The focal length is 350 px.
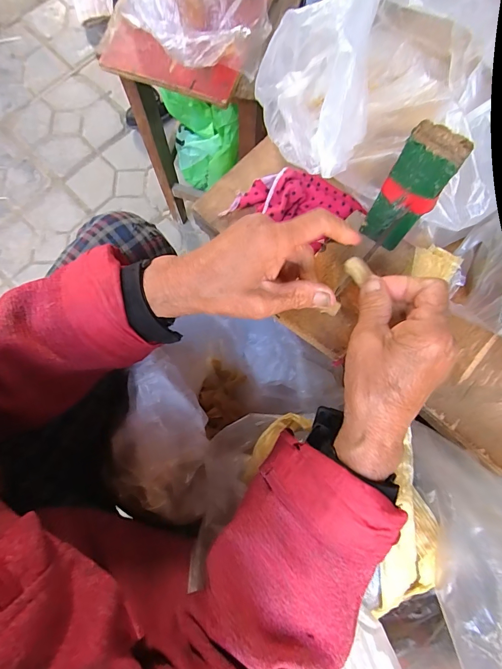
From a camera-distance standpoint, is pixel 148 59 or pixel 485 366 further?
pixel 148 59

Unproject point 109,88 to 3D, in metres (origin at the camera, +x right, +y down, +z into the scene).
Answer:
(-0.380, -0.663, 0.950)

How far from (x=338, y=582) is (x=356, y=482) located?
66mm

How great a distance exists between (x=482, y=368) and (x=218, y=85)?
43.7 centimetres

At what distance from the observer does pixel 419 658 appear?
430mm

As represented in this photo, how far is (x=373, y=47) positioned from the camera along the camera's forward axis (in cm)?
35.9

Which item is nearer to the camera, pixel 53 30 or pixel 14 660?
pixel 14 660

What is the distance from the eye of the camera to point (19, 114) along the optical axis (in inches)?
36.47

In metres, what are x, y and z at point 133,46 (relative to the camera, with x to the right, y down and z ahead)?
(-0.146, -0.357, 0.438)

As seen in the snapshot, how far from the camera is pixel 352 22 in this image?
0.219 metres

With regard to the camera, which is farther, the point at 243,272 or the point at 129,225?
the point at 129,225

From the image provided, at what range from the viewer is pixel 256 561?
0.247 meters

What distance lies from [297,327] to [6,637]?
0.272m

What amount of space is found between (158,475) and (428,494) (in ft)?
0.803

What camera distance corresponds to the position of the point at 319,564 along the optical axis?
0.228m

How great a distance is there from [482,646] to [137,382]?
320mm

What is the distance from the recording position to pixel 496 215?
30.0 cm

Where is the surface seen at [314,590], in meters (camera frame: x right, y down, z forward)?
(0.041, 0.165, 0.227)

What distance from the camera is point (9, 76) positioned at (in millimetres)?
954

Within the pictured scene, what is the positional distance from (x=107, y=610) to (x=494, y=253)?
37.6 cm

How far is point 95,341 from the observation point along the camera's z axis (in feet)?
0.888

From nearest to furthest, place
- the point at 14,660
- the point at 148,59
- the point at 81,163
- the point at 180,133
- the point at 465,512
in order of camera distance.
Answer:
the point at 14,660
the point at 465,512
the point at 148,59
the point at 180,133
the point at 81,163

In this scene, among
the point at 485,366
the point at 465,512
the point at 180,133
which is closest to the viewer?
the point at 465,512
